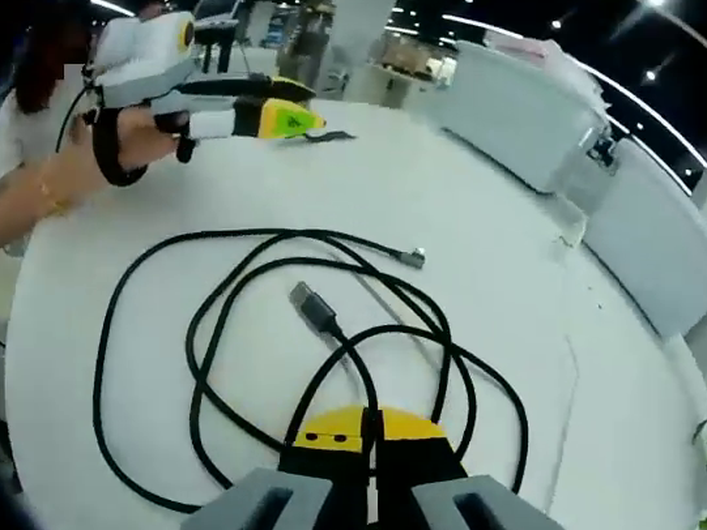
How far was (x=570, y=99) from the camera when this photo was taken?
0.37 m

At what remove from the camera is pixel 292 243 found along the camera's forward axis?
20.8cm

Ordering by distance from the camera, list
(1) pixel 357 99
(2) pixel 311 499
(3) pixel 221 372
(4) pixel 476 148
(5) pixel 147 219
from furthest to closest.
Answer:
(1) pixel 357 99
(4) pixel 476 148
(5) pixel 147 219
(3) pixel 221 372
(2) pixel 311 499

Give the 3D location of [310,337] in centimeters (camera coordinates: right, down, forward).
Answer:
(-2.6, 4.2, 15.6)

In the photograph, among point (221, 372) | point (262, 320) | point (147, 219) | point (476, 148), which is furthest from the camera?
point (476, 148)

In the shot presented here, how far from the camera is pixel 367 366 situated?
0.497 feet

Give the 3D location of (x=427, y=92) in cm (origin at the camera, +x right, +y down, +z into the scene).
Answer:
(76.1, -190.6, 251.2)

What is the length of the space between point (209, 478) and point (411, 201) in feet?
1.01

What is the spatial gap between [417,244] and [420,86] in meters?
3.19

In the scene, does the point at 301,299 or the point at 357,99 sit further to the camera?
the point at 357,99

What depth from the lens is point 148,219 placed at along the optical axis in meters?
0.18

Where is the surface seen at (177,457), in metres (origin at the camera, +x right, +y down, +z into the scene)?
(-0.087, 0.088, 0.086)

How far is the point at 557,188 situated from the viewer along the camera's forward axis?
1.921ft

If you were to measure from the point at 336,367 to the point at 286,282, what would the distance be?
0.216 feet

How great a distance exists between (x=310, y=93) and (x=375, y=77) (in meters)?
3.78

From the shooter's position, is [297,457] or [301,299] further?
[301,299]

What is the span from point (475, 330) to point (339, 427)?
0.476ft

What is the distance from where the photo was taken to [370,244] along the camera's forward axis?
0.734ft

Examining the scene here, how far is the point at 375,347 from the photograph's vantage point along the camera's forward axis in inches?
6.37

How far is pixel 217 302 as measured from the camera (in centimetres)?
15.5

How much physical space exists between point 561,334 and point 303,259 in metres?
0.25

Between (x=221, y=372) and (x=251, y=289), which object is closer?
(x=221, y=372)

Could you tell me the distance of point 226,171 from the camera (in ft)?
0.85
